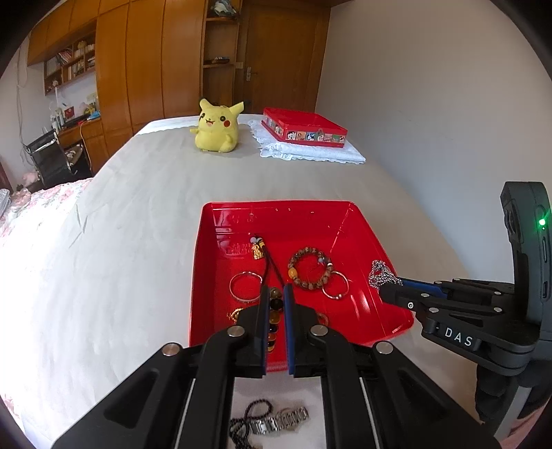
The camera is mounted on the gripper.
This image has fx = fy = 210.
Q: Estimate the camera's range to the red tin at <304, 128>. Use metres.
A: I'd estimate 0.588 m.
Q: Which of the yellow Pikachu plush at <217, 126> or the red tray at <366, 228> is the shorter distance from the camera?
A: The red tray.
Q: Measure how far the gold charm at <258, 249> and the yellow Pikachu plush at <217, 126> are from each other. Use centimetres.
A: Around 37.6 cm.
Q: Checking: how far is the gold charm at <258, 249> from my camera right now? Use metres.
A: About 0.331 m from the camera.
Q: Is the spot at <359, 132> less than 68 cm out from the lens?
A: no
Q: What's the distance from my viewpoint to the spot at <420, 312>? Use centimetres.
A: The spot at <420, 312> sits about 11.7 cm away.
